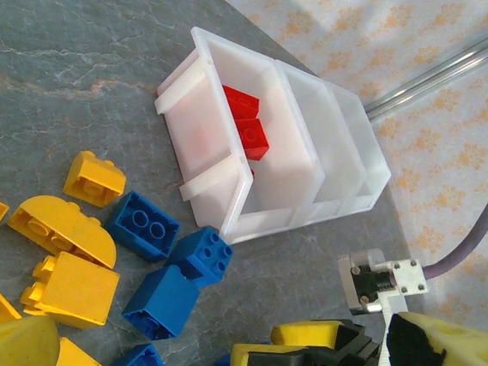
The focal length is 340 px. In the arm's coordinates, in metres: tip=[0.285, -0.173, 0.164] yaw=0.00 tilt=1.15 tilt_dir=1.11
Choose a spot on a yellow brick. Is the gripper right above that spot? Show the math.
Yellow brick: pixel (72, 291)
Spot straight below the gripper: (35, 362)
Offset right in the picture ≈ 0.001 m
Offset up in the picture ≈ 0.035 m
Picture right, in the arm's axes = (cos(yaw), sin(yaw)) = (cos(0.00), sin(0.00)) = (1.000, 0.000)
Picture up, in the arm's axes = (-sin(yaw), cos(yaw)) = (0.000, 1.000)
Move = offset right × picture right + offset up × picture up = 0.001 × (1.000, 0.000) + 0.035 × (0.000, 1.000) = (0.001, 0.035) m
Target = tip + move = (0.285, -0.173) + (0.001, 0.035) = (0.286, -0.138) m
Length of the move = √(0.001² + 0.035²) = 0.035 m
Lined up (within 0.02 m)? 0.035 ≥ 0.02, so no
